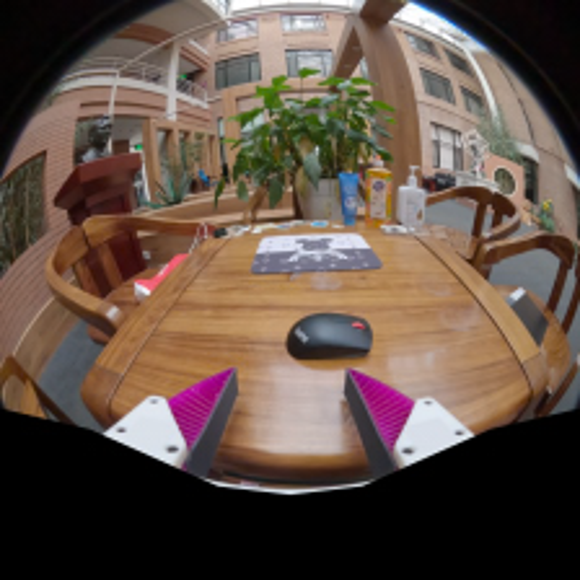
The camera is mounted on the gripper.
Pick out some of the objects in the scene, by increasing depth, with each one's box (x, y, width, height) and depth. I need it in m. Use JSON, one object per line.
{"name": "black computer mouse", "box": [287, 313, 86, 47], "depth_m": 0.234}
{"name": "mouse pad", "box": [251, 233, 130, 41], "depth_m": 0.471}
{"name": "yellow bottle", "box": [365, 161, 26, 67], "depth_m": 0.564}
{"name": "white pump bottle", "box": [396, 166, 31, 64], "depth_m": 0.580}
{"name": "blue tube", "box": [339, 173, 21, 52], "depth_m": 0.589}
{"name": "green potted plant", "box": [181, 132, 24, 62], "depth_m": 4.859}

